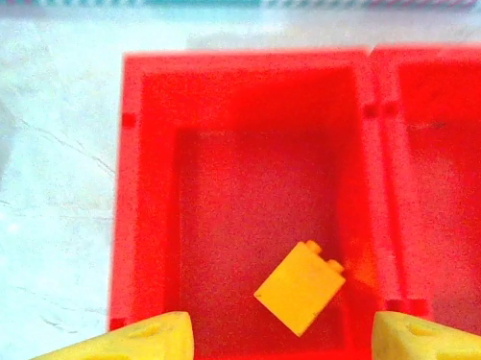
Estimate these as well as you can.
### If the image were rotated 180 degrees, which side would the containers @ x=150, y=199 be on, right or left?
Right

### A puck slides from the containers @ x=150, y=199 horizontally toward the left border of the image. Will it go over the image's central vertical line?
No

